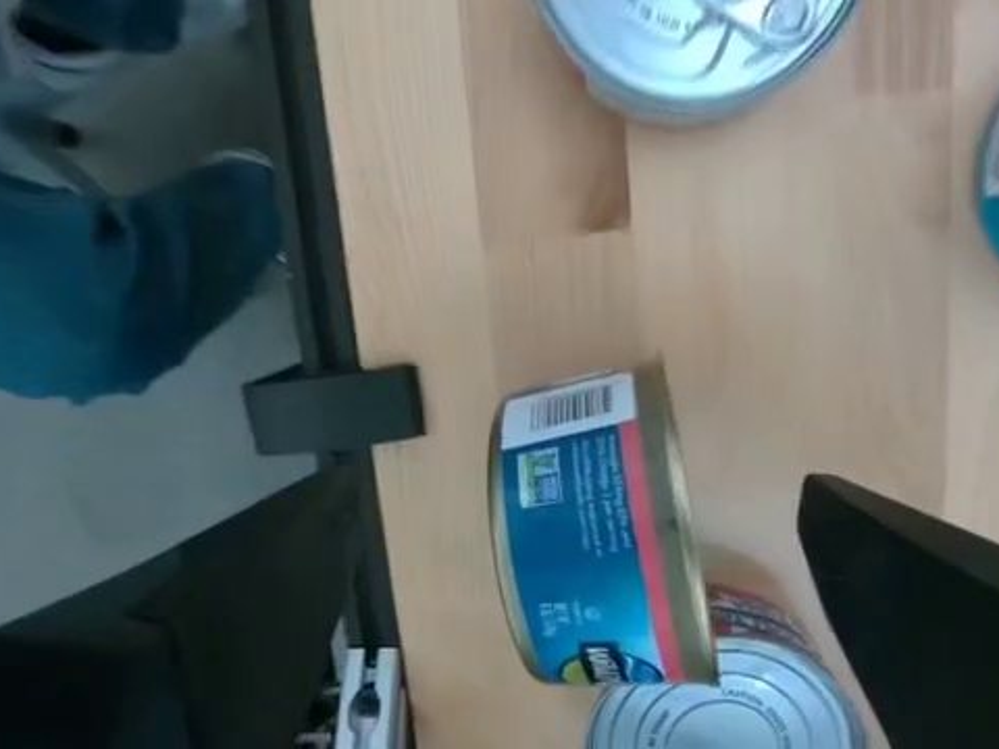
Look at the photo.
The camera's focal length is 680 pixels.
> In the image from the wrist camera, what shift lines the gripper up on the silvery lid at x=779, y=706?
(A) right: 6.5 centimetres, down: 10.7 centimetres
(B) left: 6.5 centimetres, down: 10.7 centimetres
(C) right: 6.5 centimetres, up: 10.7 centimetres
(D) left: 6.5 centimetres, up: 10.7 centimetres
A
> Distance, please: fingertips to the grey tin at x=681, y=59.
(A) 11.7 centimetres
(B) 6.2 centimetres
A
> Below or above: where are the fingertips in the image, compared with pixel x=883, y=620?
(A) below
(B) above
B
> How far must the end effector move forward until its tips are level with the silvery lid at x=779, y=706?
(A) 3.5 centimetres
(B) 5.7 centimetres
B
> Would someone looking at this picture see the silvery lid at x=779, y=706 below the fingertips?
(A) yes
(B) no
A
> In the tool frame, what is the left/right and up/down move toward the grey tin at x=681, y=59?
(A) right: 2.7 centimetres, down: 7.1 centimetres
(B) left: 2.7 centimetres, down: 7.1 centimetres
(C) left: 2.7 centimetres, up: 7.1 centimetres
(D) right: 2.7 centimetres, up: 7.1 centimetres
D
